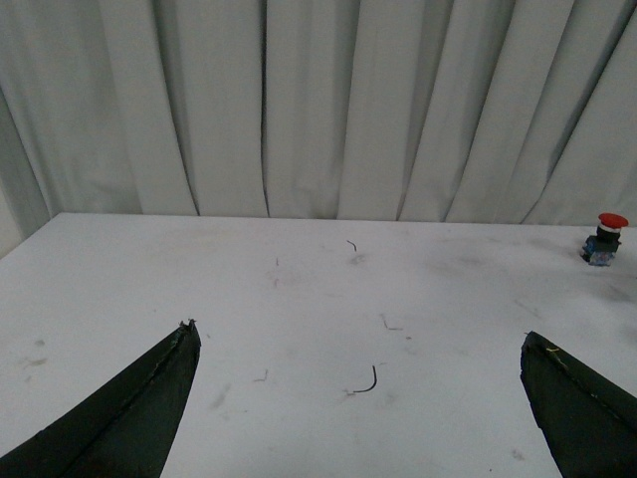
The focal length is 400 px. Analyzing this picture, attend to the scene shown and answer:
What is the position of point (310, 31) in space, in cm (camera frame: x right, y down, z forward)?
(-1.2, -27.9, 51.8)

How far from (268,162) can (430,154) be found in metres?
0.255

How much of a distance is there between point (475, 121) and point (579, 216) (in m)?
0.285

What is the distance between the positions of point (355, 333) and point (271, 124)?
12.93 inches

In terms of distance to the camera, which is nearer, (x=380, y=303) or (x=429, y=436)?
(x=429, y=436)

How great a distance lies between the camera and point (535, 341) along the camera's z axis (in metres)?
0.095

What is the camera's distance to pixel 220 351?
0.430 meters

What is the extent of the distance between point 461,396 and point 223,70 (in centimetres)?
49.8

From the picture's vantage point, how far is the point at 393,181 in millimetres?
650

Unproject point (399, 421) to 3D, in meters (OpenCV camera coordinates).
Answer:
(0.074, 0.164, 0.365)

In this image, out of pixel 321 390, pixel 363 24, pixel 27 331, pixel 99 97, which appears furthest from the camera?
pixel 99 97

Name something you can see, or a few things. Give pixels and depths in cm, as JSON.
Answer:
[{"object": "red-capped button", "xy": [604, 236], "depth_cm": 59.1}]

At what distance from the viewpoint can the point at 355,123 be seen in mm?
584

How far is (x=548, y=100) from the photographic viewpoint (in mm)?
567

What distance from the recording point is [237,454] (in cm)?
33.1

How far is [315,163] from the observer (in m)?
0.634

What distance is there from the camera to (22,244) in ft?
1.963

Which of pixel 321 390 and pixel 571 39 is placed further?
pixel 571 39
